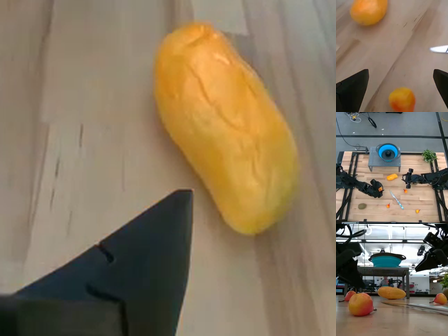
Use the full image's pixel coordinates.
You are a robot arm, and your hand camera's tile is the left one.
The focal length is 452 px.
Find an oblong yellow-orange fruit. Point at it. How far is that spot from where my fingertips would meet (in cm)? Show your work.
Where the fingertips would meet: pixel (278, 208), depth ≈ 10.9 cm
Oblong yellow-orange fruit: pixel (225, 128), depth ≈ 21.8 cm
Forward = object depth - fingertip depth = 21.8 - 10.9 = 10.9 cm
Right of the fingertips ≈ -1.5 cm
Down from the fingertips ≈ -2.0 cm
Distance = √(forward² + right² + down²) = √(10.9² + (-1.5)² + (-2.0)²) = 11.2 cm
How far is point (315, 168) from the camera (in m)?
0.286
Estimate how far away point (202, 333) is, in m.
0.205
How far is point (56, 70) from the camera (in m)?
0.254
